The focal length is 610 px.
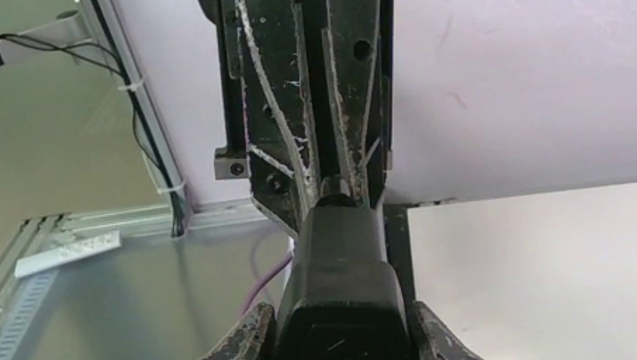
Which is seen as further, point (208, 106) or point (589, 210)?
point (208, 106)

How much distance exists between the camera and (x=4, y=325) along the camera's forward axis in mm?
782

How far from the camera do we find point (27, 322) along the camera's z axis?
0.78 m

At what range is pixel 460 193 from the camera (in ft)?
2.95

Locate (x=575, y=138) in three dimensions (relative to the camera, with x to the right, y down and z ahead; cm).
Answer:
(36.0, -5.8, 84.1)

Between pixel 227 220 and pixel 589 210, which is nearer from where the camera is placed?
pixel 589 210

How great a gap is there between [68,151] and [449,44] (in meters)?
0.86

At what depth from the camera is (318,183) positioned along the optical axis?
19.7 cm

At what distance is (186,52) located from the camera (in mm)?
787

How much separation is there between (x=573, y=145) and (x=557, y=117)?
0.175ft

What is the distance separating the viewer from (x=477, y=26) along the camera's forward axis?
765 millimetres

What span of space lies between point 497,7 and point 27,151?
3.520 feet

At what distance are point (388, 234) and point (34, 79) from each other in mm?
910

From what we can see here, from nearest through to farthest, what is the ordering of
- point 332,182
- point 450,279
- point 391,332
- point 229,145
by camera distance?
point 391,332 < point 332,182 < point 229,145 < point 450,279

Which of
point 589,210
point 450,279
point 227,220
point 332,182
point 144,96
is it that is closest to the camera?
point 332,182

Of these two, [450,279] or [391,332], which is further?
[450,279]

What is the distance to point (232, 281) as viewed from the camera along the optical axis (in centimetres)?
76.9

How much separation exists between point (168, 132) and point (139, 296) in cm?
22.6

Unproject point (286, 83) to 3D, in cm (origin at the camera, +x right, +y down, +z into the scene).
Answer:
(-1.1, -3.3, 21.7)

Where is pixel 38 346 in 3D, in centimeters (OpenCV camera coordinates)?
(-34.3, 20.4, 73.6)

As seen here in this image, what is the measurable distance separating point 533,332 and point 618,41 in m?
0.40

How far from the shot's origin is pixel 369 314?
0.10 metres

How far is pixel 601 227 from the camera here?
723 millimetres
